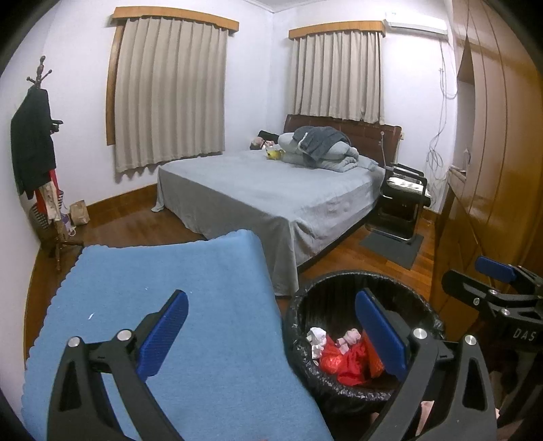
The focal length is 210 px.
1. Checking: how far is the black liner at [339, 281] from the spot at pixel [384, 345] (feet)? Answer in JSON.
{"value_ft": 1.3}
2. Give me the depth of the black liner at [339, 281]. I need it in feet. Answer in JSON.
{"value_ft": 1.5}
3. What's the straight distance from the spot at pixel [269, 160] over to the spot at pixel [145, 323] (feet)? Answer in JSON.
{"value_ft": 7.1}
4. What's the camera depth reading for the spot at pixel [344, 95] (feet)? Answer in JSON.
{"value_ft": 7.2}
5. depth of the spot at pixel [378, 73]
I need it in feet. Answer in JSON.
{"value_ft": 5.8}
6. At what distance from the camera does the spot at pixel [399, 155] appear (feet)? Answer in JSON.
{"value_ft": 6.9}
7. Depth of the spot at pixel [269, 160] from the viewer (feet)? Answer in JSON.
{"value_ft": 6.9}
